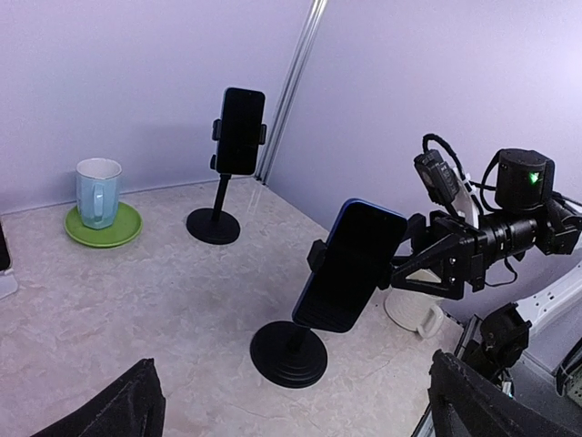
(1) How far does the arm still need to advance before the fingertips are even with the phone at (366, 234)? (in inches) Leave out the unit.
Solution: 7.4
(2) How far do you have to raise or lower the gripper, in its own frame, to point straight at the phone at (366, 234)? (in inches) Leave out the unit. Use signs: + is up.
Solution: -2.0
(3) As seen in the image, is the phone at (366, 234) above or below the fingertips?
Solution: above
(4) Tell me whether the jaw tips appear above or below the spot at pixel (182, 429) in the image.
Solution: above
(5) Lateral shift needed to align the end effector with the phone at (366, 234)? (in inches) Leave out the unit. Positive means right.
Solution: 2.7
